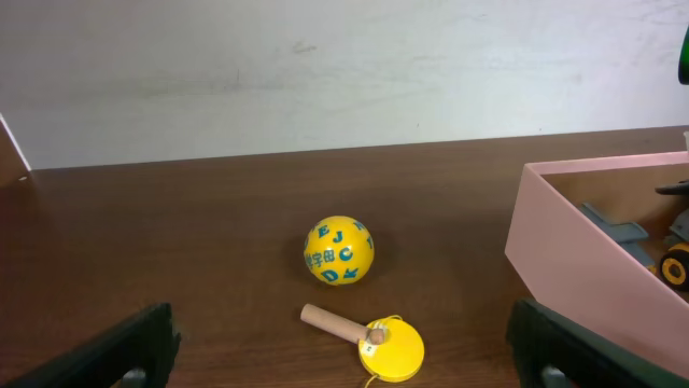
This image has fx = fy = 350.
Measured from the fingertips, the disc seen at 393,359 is 18.6 cm away.
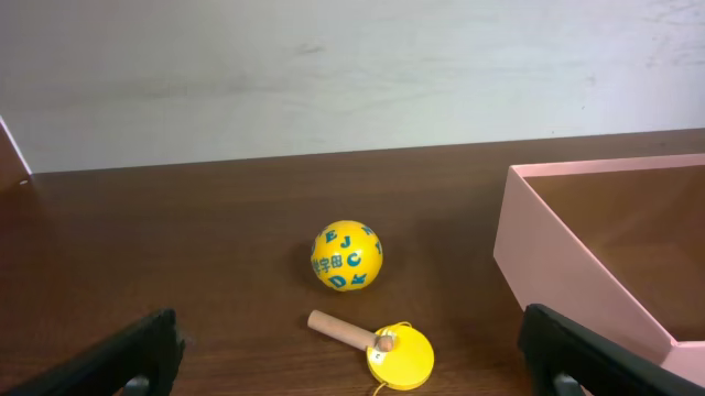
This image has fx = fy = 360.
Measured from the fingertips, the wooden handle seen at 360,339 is 19.4 cm away.
